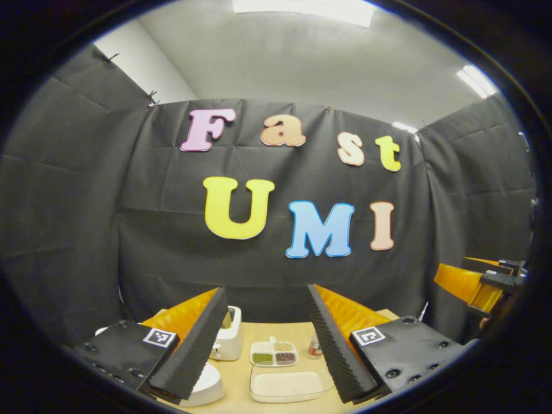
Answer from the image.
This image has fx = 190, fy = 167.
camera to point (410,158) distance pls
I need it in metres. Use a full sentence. In this image, the depth of point (410,158) is roughly 1.010 metres.
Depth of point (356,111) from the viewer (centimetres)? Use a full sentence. Point (356,111) appears at a camera distance of 224.4 centimetres.
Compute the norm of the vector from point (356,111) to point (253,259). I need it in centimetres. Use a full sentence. Taking depth into account, point (356,111) and point (253,259) are 273.1 centimetres apart.
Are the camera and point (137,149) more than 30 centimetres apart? yes
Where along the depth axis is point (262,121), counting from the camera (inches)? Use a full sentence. Point (262,121) is at a depth of 38.7 inches.
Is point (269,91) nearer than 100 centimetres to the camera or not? no
